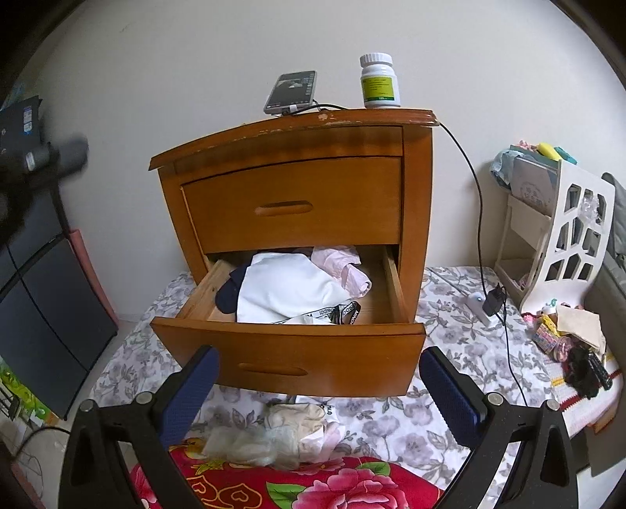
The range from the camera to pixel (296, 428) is 33.4 centimeters.
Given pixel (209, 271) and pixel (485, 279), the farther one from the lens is pixel (485, 279).
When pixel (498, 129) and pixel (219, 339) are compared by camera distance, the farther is pixel (498, 129).
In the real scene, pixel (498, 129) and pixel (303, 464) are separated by 100.4 centimeters, point to point.
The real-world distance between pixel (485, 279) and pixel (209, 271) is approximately 83.1 centimeters.
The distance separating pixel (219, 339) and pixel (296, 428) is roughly 19.7 centimeters.
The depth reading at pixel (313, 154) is 32.3 centimeters.
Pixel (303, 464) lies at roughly 29.8 centimeters from the camera.
